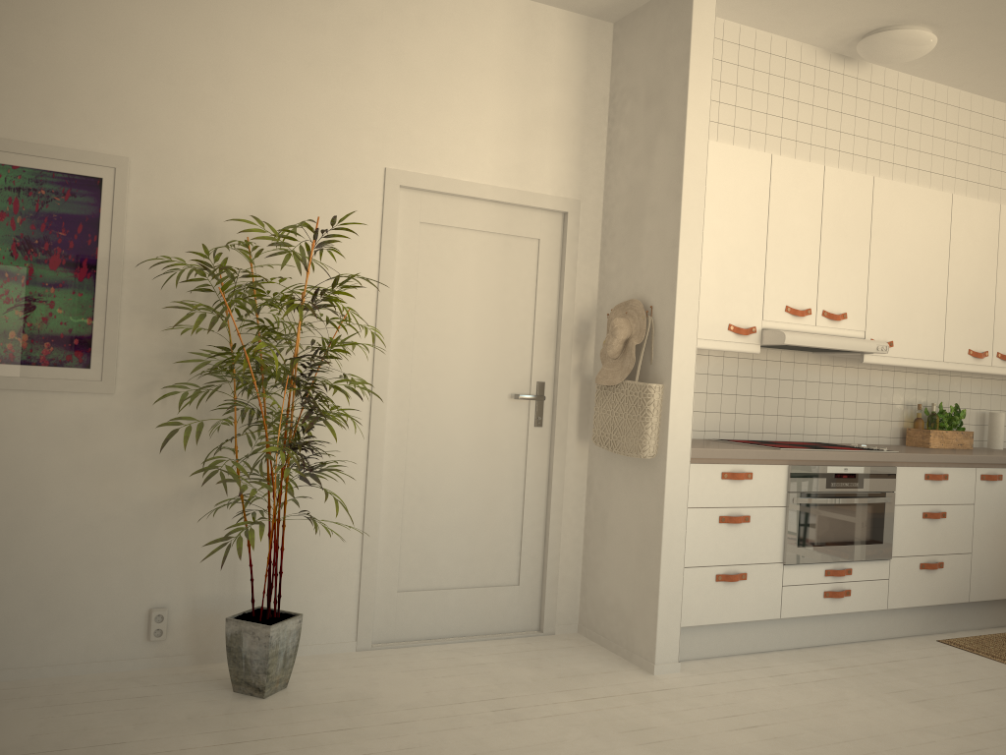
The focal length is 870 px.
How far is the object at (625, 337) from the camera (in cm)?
383.6
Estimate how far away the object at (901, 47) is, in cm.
412.7
